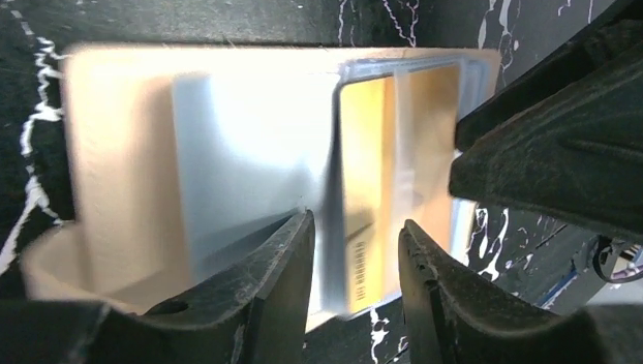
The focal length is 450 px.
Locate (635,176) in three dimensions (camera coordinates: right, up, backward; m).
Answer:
(0.085, 0.001, -0.113)

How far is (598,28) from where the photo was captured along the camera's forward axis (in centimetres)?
13.9

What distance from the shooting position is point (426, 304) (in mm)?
86

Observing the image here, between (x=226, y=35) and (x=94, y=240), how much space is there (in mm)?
61

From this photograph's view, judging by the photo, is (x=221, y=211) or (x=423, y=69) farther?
(x=423, y=69)

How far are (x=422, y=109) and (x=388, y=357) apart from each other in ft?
0.443

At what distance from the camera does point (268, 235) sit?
14.4 cm

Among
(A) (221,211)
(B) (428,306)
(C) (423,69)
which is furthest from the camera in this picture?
(C) (423,69)

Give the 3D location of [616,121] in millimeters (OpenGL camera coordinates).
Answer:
(77, 16, -109)

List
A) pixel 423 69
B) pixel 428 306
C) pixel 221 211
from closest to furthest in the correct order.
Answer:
1. pixel 428 306
2. pixel 221 211
3. pixel 423 69

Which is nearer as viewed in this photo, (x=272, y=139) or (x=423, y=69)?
(x=272, y=139)

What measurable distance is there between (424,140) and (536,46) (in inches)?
3.47

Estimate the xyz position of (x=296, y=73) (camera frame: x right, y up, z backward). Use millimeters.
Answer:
(-7, 31, -129)

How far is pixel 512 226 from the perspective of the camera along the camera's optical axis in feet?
0.839

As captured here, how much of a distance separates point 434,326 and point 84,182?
0.280 ft

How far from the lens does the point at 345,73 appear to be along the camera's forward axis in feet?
0.452

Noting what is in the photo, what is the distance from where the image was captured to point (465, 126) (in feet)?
0.537

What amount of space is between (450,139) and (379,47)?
0.047 metres

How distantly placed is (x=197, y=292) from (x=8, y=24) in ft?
0.210

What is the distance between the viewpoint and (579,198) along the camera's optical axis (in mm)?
121

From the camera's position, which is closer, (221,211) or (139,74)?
(139,74)

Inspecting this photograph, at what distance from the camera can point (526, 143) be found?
0.119m

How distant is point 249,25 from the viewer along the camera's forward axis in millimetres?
119
